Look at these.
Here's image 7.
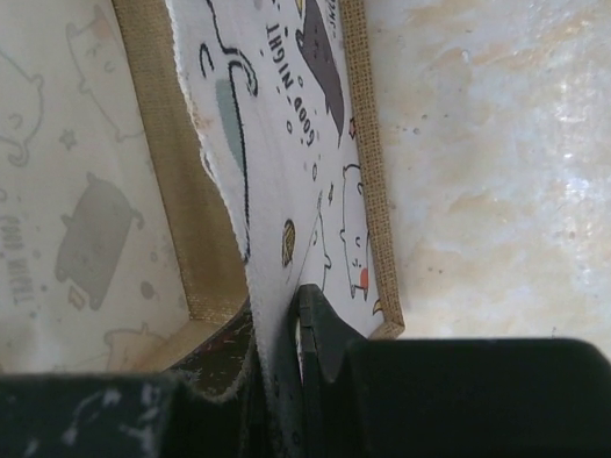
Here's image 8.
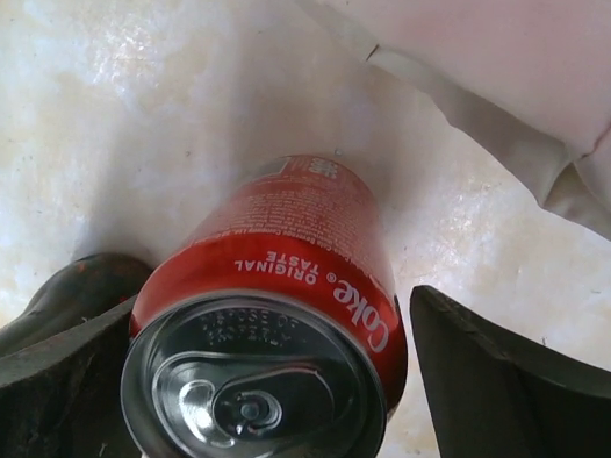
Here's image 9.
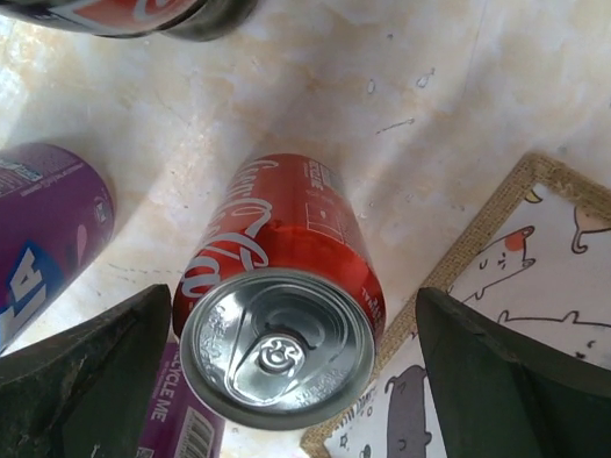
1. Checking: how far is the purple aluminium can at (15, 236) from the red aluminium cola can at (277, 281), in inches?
About 3.7 inches.
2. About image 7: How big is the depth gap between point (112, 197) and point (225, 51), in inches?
About 5.6 inches.
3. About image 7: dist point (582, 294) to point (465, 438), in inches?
About 9.3 inches.
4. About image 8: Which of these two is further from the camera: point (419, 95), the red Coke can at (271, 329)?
Point (419, 95).
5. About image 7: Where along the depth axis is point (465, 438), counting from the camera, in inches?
About 1.2 inches.
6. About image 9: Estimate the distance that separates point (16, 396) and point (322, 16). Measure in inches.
About 7.3 inches.
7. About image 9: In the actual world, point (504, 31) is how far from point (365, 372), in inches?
About 6.5 inches.
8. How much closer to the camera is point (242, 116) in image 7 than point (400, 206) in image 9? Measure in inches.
5.4 inches.
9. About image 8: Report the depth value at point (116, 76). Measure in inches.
About 7.3 inches.
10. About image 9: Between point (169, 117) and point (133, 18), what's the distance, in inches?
About 5.5 inches.
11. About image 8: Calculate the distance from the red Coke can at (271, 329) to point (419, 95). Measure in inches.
About 4.9 inches.
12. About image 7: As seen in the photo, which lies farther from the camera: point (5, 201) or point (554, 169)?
Point (554, 169).
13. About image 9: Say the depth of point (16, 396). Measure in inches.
About 2.6 inches.
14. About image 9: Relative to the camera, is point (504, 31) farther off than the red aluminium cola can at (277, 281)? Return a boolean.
True
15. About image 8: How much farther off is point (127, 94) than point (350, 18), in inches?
About 3.8 inches.
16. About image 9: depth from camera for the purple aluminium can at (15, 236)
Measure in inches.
About 5.8 inches.
